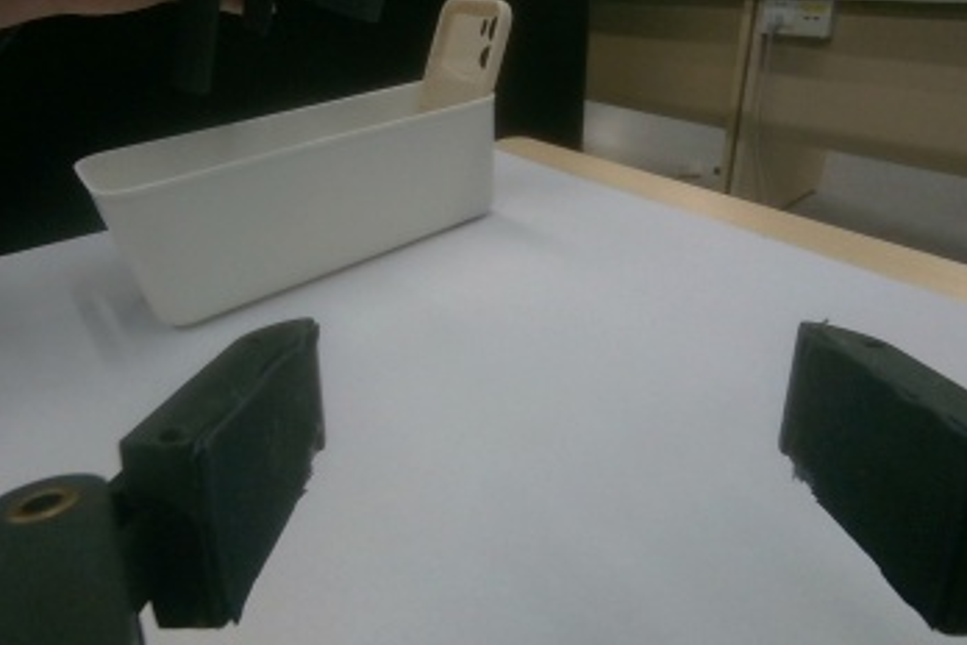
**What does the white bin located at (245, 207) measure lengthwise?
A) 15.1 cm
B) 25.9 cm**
B)

